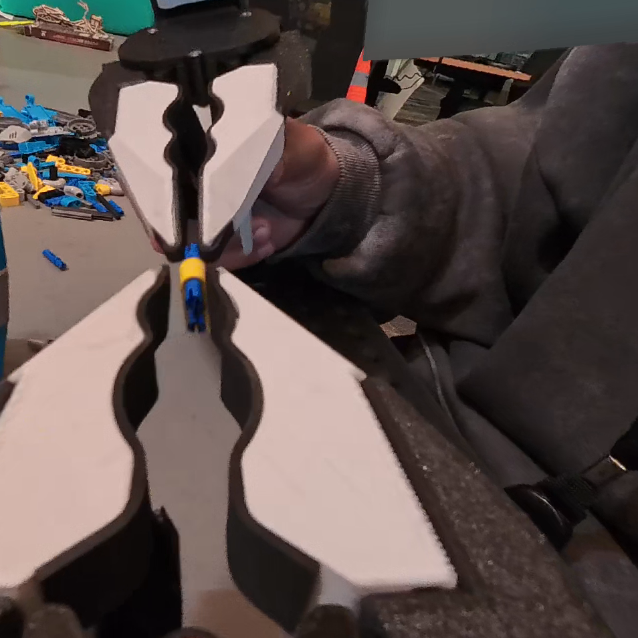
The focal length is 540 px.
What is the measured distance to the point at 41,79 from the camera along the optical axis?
0.75 m

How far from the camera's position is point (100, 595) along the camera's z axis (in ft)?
0.21

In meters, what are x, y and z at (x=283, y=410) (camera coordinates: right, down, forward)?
(-0.006, 0.015, 0.089)

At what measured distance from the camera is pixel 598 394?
11.39 inches

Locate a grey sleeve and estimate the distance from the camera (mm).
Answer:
(412, 208), 324 mm

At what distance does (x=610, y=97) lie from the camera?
0.31m

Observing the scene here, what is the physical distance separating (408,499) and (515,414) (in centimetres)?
26.6

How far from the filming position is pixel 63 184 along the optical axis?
0.43 metres

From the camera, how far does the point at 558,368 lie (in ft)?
1.00

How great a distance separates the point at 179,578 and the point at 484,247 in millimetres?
259

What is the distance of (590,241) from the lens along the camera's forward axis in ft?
0.95

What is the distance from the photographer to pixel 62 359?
0.298 ft

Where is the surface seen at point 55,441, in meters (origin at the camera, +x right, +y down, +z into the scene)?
(-0.040, 0.019, 0.075)

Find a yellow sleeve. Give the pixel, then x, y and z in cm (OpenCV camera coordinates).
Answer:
(192, 272), at (-3.5, -1.3, 14.3)
